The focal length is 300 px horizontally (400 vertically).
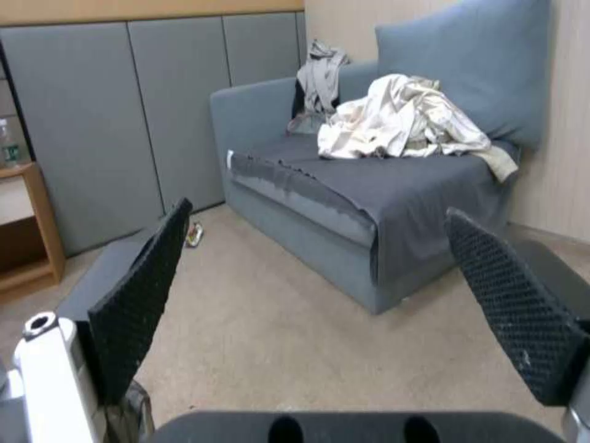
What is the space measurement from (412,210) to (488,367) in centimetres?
32.3

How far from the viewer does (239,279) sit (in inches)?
45.55

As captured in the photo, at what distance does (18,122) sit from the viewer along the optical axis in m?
1.374

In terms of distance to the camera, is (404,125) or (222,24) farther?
(222,24)

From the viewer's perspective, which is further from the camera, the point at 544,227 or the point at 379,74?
the point at 379,74

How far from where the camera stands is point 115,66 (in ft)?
4.990

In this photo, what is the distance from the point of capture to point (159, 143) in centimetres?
168.6

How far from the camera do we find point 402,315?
85.7 centimetres

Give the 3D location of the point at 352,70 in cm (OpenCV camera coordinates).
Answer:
(28.7, -57.7, 149.9)

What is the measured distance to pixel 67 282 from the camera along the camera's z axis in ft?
4.470

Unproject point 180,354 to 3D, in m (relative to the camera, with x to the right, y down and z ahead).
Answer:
(-0.334, 0.286, 0.864)

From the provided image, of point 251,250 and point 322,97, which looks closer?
point 251,250

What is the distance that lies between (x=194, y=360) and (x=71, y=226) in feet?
3.898

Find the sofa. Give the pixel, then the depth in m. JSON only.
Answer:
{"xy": [368, 203], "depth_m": 0.770}

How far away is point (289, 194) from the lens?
111.0 centimetres

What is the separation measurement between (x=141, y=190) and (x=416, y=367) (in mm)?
1576

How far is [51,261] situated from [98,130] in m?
0.538

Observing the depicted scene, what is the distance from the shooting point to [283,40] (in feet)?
6.330
